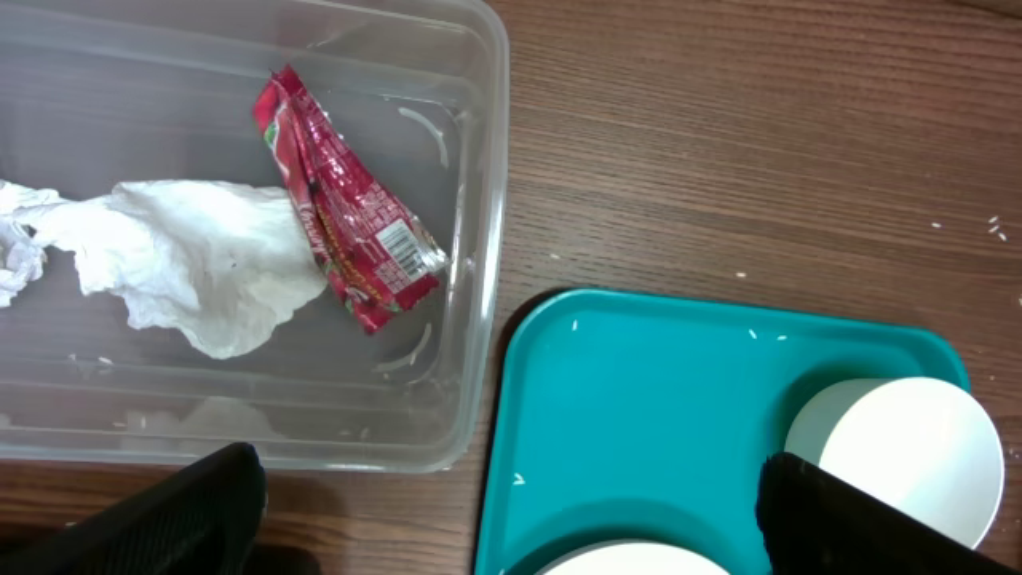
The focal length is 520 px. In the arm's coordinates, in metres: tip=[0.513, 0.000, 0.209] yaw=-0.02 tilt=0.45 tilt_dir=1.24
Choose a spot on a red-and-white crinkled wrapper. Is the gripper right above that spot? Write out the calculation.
Red-and-white crinkled wrapper: at (380, 261)
Spot straight below the gripper: (469, 367)
Offset right in the image ~ -0.042 m
Offset up in the image ~ 0.044 m
Image right, in the arm's axes = (cos(yaw), sin(yaw)) = (cos(-0.02), sin(-0.02)) = (1.000, -0.020)
Image up, in the arm's axes = (-sin(yaw), cos(yaw)) = (0.020, 1.000)
Move = offset right * image right + offset up * image up = -0.042 * (1.000, -0.020) + 0.044 * (0.020, 1.000) = (-0.041, 0.045) m
New position = tip + move = (0.513, 0.000) + (-0.041, 0.045) = (0.472, 0.045) m
Distance to move = sqrt((-0.041)**2 + 0.045**2) = 0.061 m
Lined up (within 0.02 m)? 0.061 >= 0.02, so no
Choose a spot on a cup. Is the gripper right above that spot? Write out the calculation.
Cup: at (896, 433)
Spot straight below the gripper: (469, 367)
Offset right in the image ~ 0.274 m
Offset up in the image ~ -0.062 m
Image right, in the arm's axes = (cos(yaw), sin(yaw)) = (cos(-0.02), sin(-0.02)) = (1.000, -0.020)
Image up, in the arm's axes = (-sin(yaw), cos(yaw)) = (0.020, 1.000)
Move = offset right * image right + offset up * image up = 0.274 * (1.000, -0.020) + (-0.062) * (0.020, 1.000) = (0.273, -0.067) m
New position = tip + move = (0.513, 0.000) + (0.273, -0.067) = (0.786, -0.067) m
Distance to move = sqrt(0.273**2 + (-0.067)**2) = 0.281 m
Lined up (within 0.02 m)? 0.281 >= 0.02, so no
